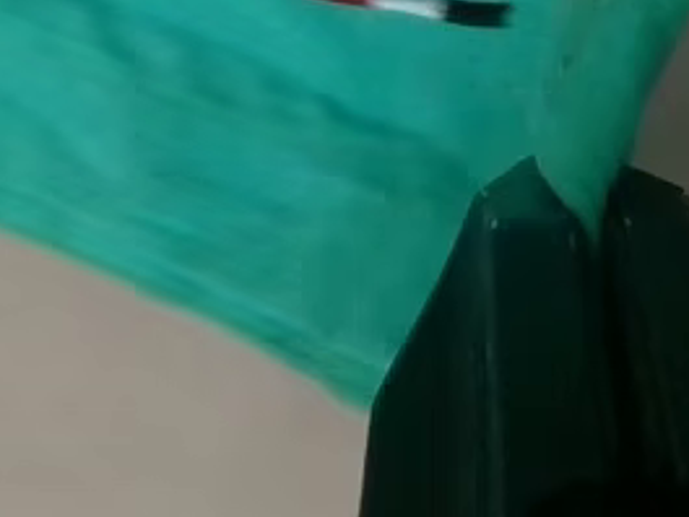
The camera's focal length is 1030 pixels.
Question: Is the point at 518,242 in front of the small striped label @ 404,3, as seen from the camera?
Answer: yes

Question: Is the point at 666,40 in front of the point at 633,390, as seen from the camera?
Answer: no

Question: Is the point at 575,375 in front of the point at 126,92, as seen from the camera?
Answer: yes

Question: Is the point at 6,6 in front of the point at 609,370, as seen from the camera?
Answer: no

